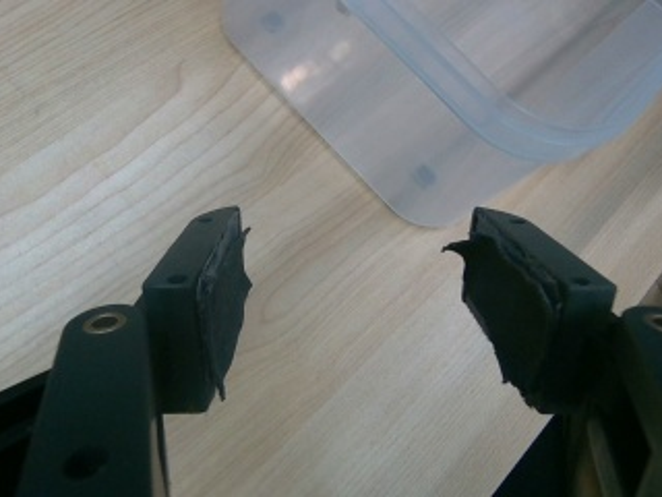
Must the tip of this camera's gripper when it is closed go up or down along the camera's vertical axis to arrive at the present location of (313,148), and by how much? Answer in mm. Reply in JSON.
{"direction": "up", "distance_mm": 60}

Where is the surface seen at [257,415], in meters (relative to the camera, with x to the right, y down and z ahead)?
(-0.032, 0.073, 0.197)

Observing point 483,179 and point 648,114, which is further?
point 648,114

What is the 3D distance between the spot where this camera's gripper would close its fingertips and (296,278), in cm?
10.5

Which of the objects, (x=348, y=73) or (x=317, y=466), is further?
(x=348, y=73)

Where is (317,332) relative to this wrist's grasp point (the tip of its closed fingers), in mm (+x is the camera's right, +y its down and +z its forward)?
(-14, 32, 97)

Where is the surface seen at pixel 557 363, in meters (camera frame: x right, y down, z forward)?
(0.040, 0.020, 0.080)

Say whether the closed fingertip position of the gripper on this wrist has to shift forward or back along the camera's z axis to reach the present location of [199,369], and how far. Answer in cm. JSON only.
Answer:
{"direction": "back", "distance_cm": 3.4}

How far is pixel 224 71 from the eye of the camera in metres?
0.24

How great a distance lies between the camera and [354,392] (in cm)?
20.6

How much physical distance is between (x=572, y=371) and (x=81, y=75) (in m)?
0.25

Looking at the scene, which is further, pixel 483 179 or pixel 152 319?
pixel 483 179

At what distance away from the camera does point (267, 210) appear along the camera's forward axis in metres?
0.22

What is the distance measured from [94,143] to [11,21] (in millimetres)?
81

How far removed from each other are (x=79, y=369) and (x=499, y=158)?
0.788 feet

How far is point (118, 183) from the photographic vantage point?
0.694 feet

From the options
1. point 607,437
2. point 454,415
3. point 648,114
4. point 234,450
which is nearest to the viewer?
point 607,437

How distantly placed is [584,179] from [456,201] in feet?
0.27

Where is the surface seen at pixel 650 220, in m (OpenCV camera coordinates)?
(0.185, -0.016, 0.262)

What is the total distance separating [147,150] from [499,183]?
0.609 feet

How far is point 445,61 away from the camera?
0.14 metres

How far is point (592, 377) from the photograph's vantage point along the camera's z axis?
0.08 m

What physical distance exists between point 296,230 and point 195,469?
11.4cm

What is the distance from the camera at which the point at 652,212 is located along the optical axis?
26.4cm

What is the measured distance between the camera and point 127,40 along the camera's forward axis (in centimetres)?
23.2

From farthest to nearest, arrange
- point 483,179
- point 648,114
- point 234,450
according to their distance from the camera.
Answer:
point 648,114
point 483,179
point 234,450

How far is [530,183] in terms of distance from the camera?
0.25 meters
